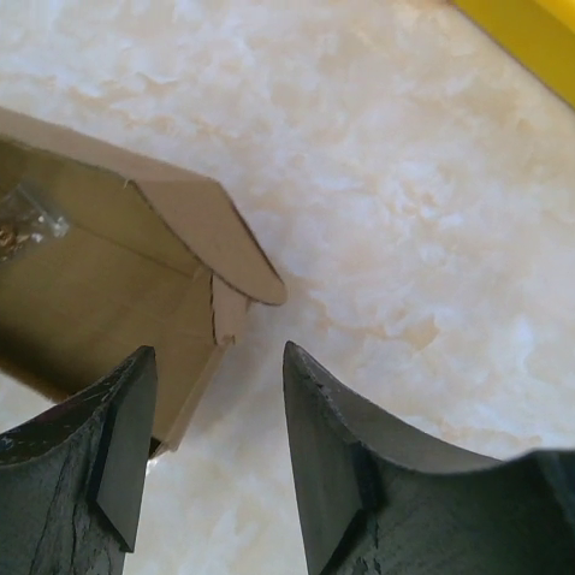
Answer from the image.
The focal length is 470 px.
### Hit the yellow tray at (562, 39) from its right side, as seen in the image: would it move toward the picture's middle?
[1] yes
[2] no
[1] yes

### Would you be wrong to say the box at (155, 264) is in neither the centre nor the right of the picture?
[1] yes
[2] no
[2] no

